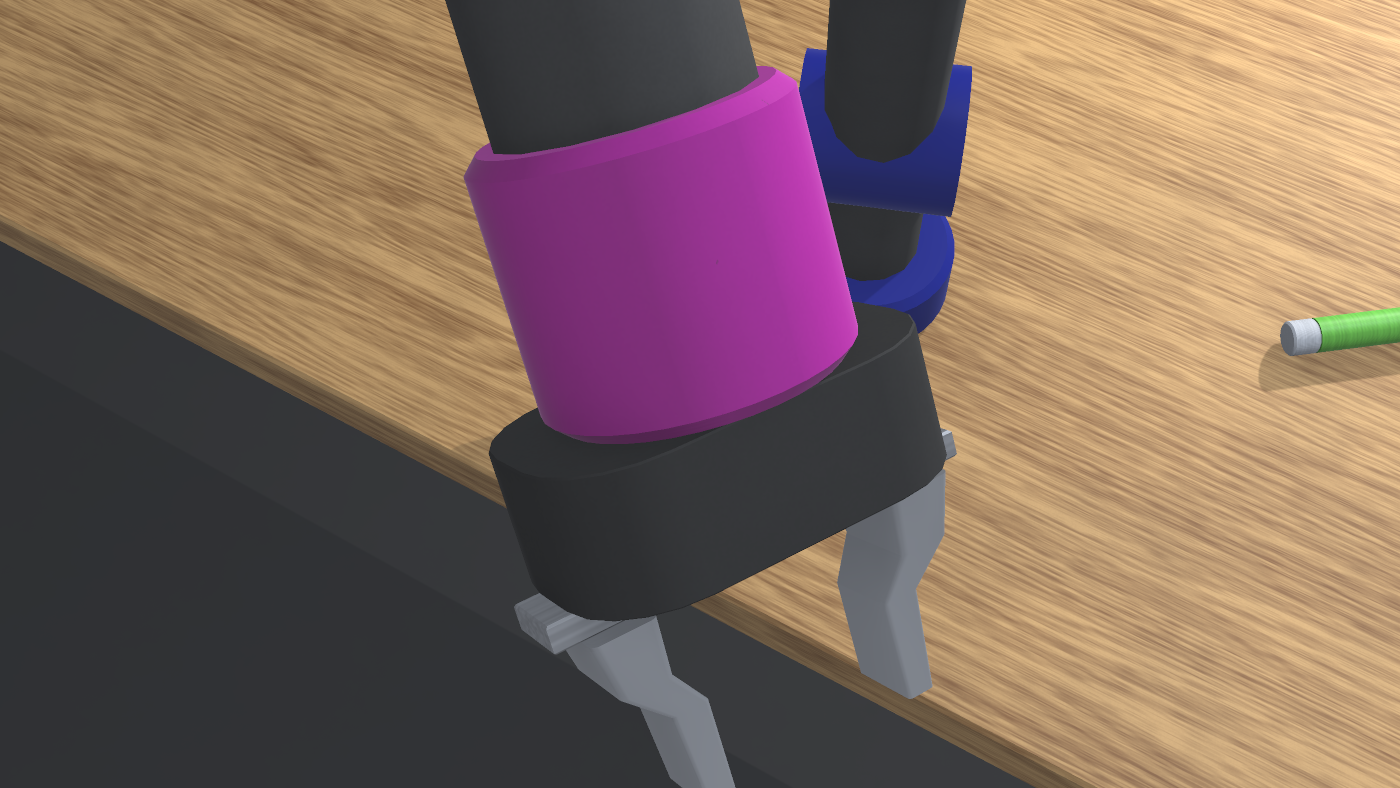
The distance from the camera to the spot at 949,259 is 75 centimeters.
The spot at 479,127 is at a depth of 84 centimeters.
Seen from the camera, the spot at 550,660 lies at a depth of 167 centimeters.
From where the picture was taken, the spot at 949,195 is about 67 centimeters away.
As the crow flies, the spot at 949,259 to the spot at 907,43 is 19 centimeters.
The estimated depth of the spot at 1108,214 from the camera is 81 centimeters.
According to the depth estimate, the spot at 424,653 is 168 centimeters from the camera.
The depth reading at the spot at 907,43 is 58 centimeters.
